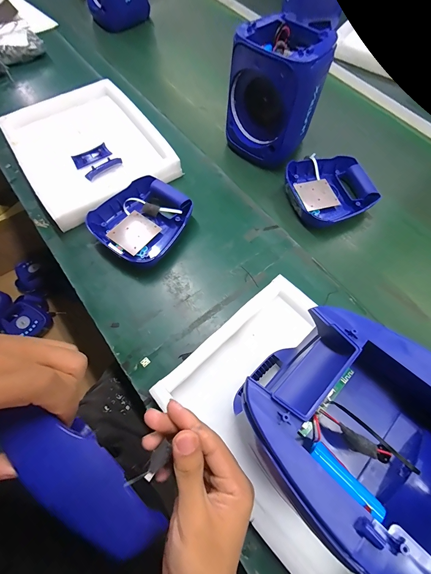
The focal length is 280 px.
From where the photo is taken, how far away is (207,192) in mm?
604

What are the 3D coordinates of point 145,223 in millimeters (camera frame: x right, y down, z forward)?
(-137, -125, 545)

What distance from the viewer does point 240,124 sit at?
0.639m

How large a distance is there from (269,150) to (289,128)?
55mm

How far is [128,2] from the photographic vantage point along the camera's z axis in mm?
861

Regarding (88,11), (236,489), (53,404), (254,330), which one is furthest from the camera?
(88,11)

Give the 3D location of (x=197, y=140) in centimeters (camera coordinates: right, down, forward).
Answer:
(-4.3, -34.9, 66.2)

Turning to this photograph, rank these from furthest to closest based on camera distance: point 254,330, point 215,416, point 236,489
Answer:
1. point 254,330
2. point 215,416
3. point 236,489

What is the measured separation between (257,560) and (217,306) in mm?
352

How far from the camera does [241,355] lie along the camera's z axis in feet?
1.489

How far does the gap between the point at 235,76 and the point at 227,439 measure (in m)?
0.670

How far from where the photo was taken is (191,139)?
66.7cm

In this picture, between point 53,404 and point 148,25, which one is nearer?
point 53,404

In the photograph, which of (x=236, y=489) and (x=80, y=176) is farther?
(x=80, y=176)

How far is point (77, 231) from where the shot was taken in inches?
22.33

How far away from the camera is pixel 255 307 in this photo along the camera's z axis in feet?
1.534

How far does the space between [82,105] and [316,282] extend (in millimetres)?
701

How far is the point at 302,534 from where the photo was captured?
1.160 ft

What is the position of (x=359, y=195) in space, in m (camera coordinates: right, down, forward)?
(0.315, -0.201, 0.609)

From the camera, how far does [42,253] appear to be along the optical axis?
4.210 feet

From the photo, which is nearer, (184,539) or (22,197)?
(184,539)

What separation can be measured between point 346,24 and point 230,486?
1.295 metres

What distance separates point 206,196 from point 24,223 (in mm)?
994
